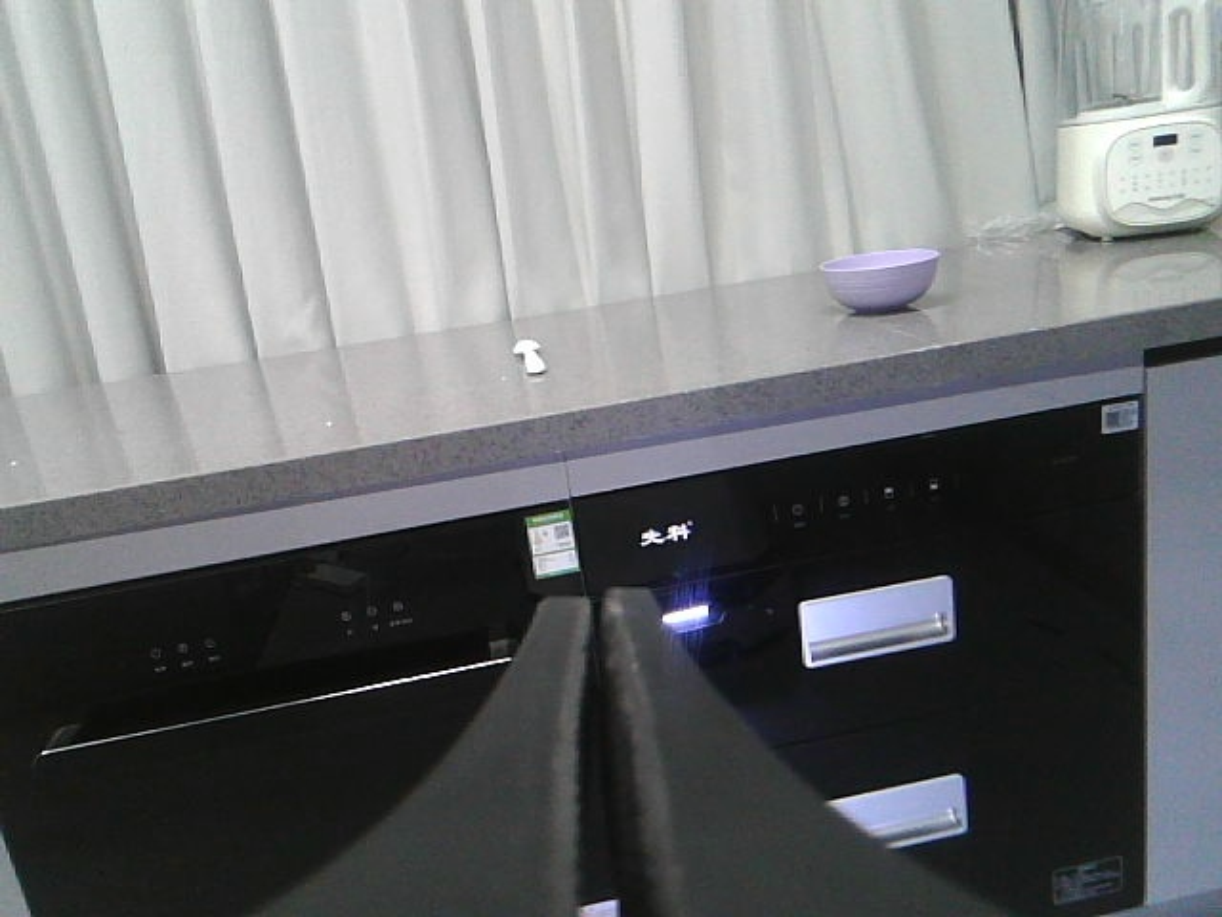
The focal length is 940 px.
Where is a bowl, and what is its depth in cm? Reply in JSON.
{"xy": [875, 281], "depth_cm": 104.6}
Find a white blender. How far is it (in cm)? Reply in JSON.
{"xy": [1138, 134], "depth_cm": 126.0}
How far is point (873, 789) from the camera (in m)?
1.024
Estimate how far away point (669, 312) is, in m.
1.319
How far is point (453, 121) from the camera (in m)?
1.402
